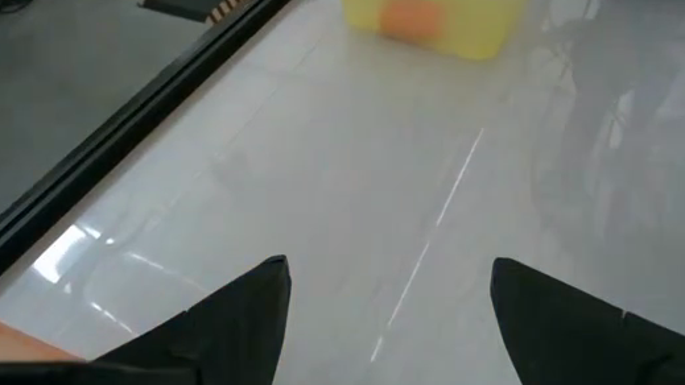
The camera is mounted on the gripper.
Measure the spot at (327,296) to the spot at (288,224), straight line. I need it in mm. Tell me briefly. distance from the spot at (327,296) to the spot at (288,224) is roughly 68 millimeters
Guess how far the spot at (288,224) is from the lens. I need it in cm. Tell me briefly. The distance between the lens and the spot at (288,224) is 33.1 centimeters.
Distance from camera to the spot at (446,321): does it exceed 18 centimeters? Yes
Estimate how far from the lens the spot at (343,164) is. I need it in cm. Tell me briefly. The spot at (343,164) is at a depth of 36.1 centimeters.
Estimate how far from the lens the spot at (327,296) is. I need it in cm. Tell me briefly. The spot at (327,296) has a depth from the camera of 29.3 centimeters.
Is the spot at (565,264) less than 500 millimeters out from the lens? Yes
